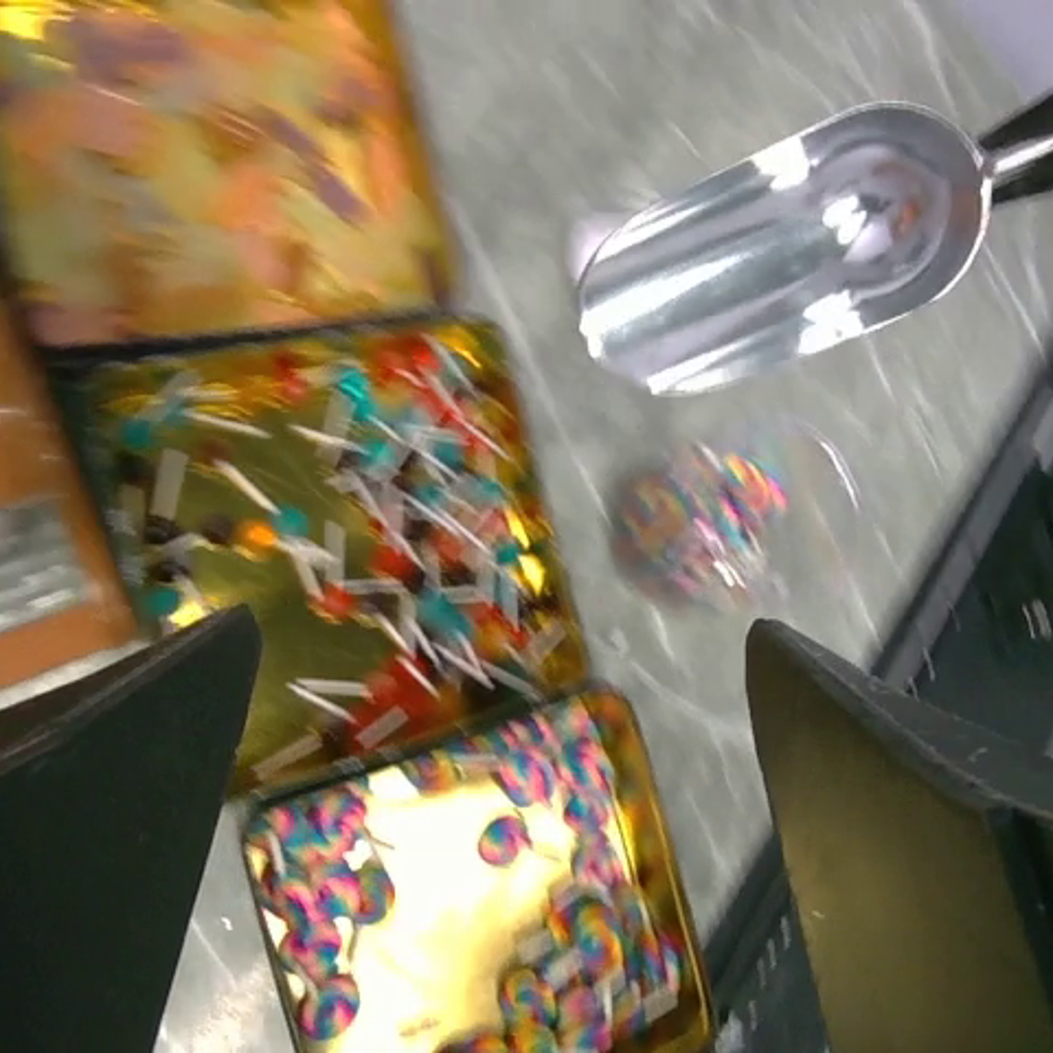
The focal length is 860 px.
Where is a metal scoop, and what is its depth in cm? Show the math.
Position in the image: (834, 231)
Edges: (877, 105), (956, 281)
Apparent size = √((956 − 877)² + (281 − 105)²) = 193 px
Physical size ≈ 4.8 cm
Depth = focal length × physical size ÷ apparent size = 860 × 4.8 ÷ 193 = 21.4 cm
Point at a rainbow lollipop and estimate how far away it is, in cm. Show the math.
Position in the image: (327, 1010)
Edges: (296, 1018), (359, 999)
Apparent size = √((359 − 296)² + (1018 − 999)²) = 66 px
Physical size ≈ 2.6 cm
Depth = focal length × physical size ÷ apparent size = 860 × 2.6 ÷ 66 = 33.9 cm
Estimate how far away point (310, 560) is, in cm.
37.8
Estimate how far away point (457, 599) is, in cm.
39.7
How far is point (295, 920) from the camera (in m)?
0.353
